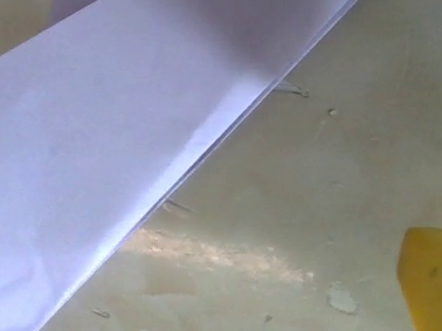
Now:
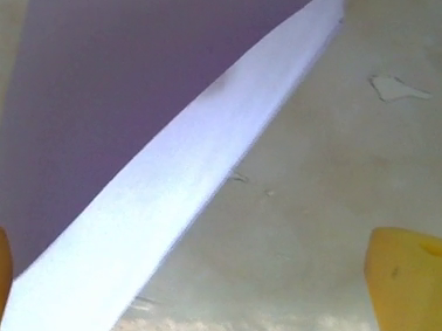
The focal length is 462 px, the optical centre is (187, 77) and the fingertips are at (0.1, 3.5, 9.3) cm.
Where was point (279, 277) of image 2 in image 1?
[333, 209]
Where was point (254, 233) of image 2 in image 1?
[308, 157]
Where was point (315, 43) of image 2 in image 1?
out of view
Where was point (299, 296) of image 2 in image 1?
[356, 231]
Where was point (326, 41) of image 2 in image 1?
out of view
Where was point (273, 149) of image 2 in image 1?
[342, 60]
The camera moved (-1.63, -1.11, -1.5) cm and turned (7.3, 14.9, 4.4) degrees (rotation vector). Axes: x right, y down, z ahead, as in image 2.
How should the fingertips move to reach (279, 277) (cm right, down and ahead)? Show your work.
Match in image 1: (333, 209)
Lens distortion: small
With the camera's turn undone = (333, 209) rotated by (-7.3, -14.9, -4.4) degrees = (223, 260)
Shift in x = 223 - 279 = -56 px
Pixels from centre = 223 - 187 = 36 px
Depth = (focal length · move right - pixels from centre · move ahead) / shift = (462 · (-1.63) - 36 · (-1.5)) / (-56) = (-753.06 - (-54)) / (-56) = -699.06 / (-56) = 12.5 cm
Right of the camera = (x - centre x) · depth / focal length = (279 - 187) · 12.5 / 462 = 2.5 cm
Down from the camera = (y - centre y) · depth / focal length = (277 - 77) · 12.5 / 462 = 5.4 cm
From the fingertips = (right, down, depth) - fingertips = (2.5, 5.4, 12.5) - (0.1, 3.5, 9.3) = (2.4, 1.9, 3.2) cm
Is that point where the fingertips would close? no
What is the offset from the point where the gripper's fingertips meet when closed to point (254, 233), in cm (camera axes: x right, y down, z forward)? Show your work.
Match in image 1: (308, 157)
Lens distortion: small
With the camera's turn undone = (308, 157) rotated by (-7.3, -14.9, -4.4) degrees = (195, 211)
Shift in x = 195 - 254 = -59 px
Pixels from centre = 195 - 187 = 8 px
Depth = (focal length · move right - pixels from centre · move ahead) / shift = (462 · (-1.63) - 8 · (-1.5)) / (-59) = (-753.06 - (-12)) / (-59) = -741.06 / (-59) = 12.6 cm
Right of the camera = (x - centre x) · depth / focal length = (254 - 187) · 12.6 / 462 = 1.8 cm
Down from the camera = (y - centre y) · depth / focal length = (233 - 77) · 12.6 / 462 = 4.3 cm
From the fingertips = (right, down, depth) - fingertips = (1.8, 4.3, 12.6) - (0.1, 3.5, 9.3) = (1.7, 0.8, 3.3) cm
Is that point where the fingertips would close? no
